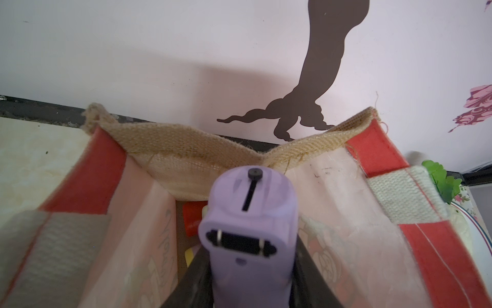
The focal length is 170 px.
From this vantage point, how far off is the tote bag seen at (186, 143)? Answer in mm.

Roughly 90 mm.

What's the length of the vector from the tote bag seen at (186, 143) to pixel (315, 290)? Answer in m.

0.080 m

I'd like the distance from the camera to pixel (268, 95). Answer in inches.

Approximately 11.0 in.

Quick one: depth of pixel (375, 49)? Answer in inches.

Maybe 8.3 in.

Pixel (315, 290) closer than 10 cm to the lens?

yes

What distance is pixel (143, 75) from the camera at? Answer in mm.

About 247 mm.

